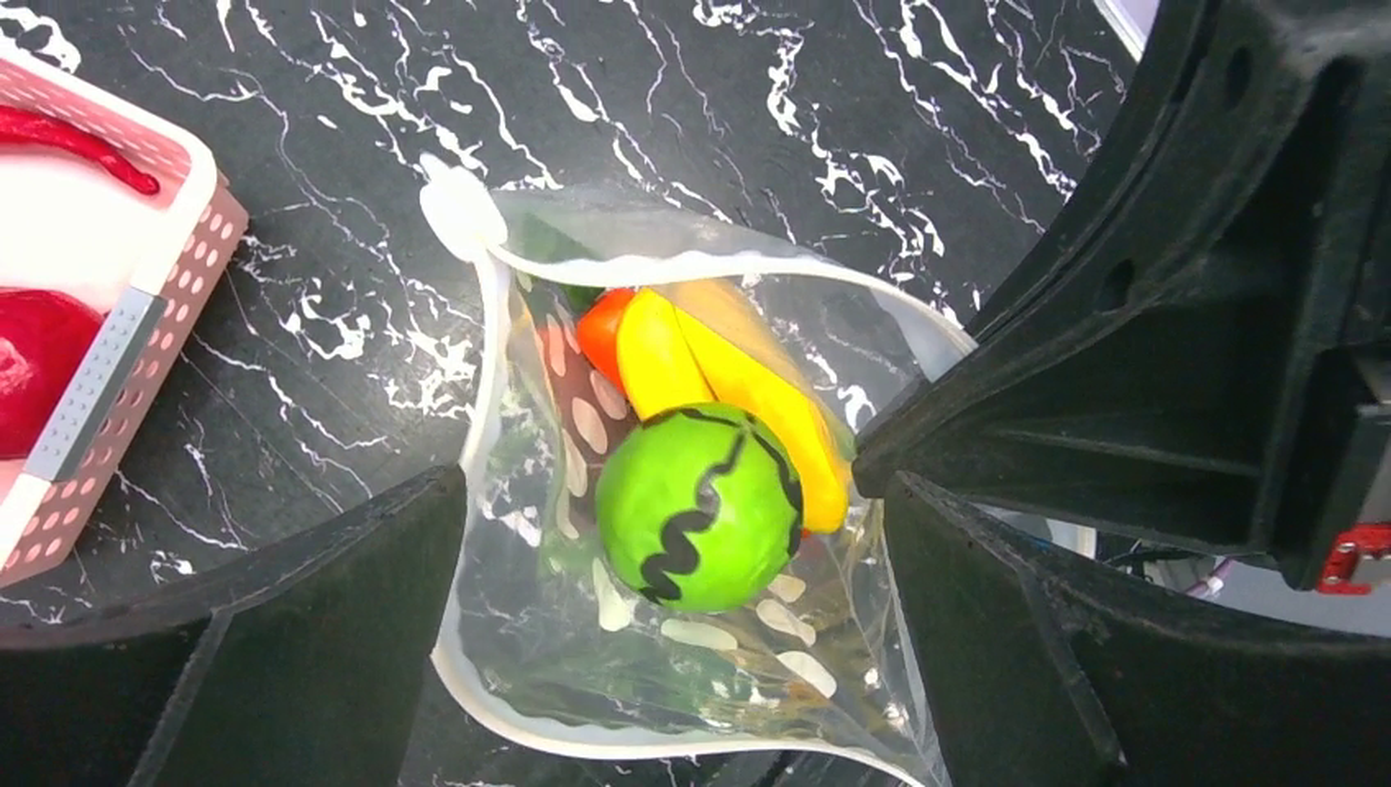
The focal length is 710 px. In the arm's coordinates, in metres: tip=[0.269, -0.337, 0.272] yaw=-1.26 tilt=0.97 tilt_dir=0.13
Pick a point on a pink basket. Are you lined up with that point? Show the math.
Pink basket: at (123, 328)
Where the gripper would land, going straight down: (562, 464)
Gap right in the image ≈ -0.178 m
Gap up in the image ≈ 0.055 m
Image right, in the arm's axes = (cos(yaw), sin(yaw)) = (cos(-1.26), sin(-1.26)) = (0.306, -0.952)
Image up, in the arm's axes = (-sin(yaw), cos(yaw)) = (0.952, 0.306)
Move = gap right · image right + gap up · image up = -0.178 · (0.306, -0.952) + 0.055 · (0.952, 0.306) = (-0.002, 0.186) m
Goal = tip + move = (0.269, -0.337) + (-0.002, 0.186) = (0.267, -0.151) m
Length of the move = √((-0.002)² + 0.186²) = 0.186 m
Lined up (within 0.02 m)? 0.186 ≥ 0.02, so no
